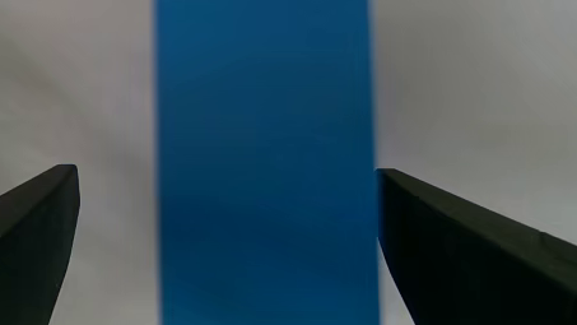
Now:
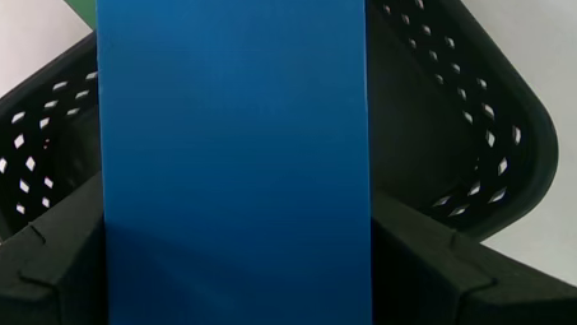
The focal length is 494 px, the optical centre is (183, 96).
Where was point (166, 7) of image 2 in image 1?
moved
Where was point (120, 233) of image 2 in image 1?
on the gripper
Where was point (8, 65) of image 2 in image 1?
out of view
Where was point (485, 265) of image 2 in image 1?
on the gripper
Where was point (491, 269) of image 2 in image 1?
on the gripper
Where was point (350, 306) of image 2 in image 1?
on the gripper
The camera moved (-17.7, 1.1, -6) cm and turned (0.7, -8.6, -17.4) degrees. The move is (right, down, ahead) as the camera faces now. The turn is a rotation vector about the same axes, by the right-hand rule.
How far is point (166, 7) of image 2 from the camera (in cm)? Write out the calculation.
Match in image 1: it moved, so can't triangulate
Depth ≈ 7.5 cm
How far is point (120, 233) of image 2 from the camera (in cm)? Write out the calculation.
Match in image 1: it moves with the camera, so can't triangulate
Depth ≈ 7.6 cm
